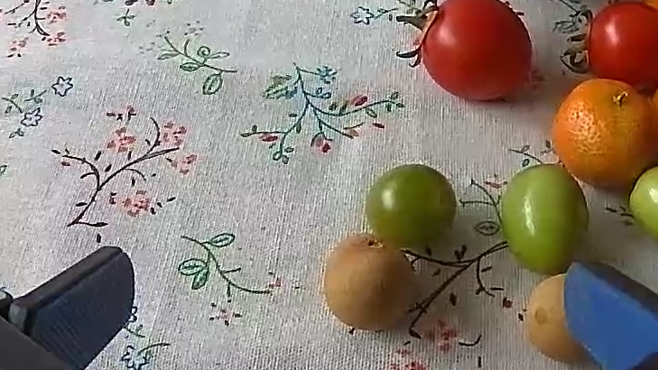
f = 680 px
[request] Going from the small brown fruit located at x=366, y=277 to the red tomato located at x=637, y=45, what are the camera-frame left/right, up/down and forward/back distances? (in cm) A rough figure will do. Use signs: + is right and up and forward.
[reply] [+10, +7, +5]
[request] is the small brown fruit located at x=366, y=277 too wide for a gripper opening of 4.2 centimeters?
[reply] No
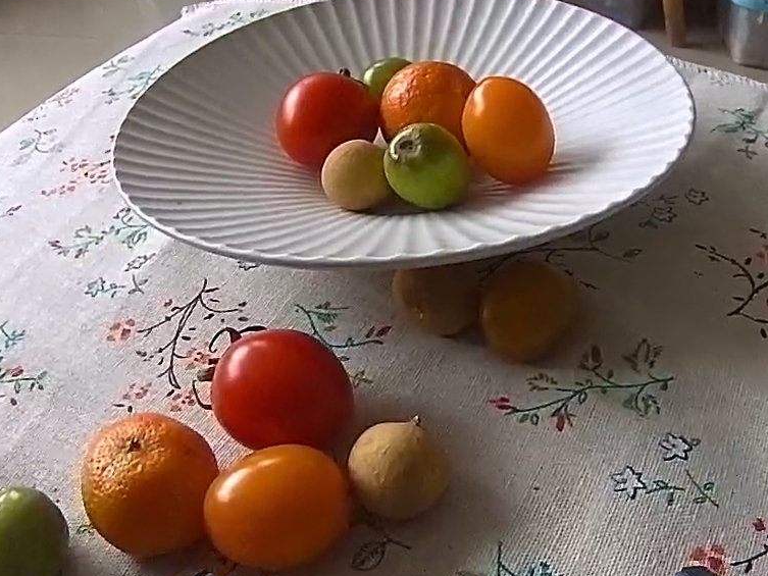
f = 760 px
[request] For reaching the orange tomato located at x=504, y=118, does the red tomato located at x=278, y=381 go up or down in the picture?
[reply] up
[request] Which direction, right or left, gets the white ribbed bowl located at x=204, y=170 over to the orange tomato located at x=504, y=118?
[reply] right
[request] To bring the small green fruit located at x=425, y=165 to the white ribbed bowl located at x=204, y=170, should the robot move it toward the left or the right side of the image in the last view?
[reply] left
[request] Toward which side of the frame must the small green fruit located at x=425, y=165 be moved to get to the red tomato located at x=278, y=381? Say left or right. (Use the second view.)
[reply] left
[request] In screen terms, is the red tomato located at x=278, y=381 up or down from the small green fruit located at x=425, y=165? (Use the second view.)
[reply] down
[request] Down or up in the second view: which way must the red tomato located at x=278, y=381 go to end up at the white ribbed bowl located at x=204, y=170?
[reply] up
